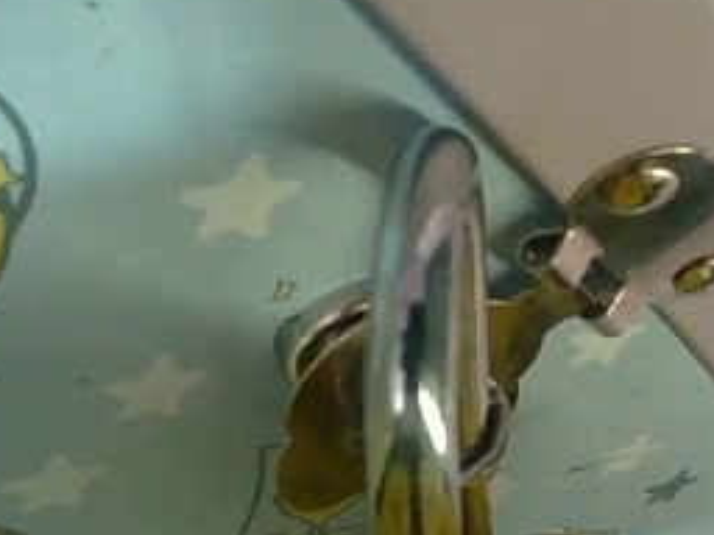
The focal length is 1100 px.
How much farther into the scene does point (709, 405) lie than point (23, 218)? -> 38 mm.
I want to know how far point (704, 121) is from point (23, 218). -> 41 mm.
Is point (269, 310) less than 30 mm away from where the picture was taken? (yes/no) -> No.
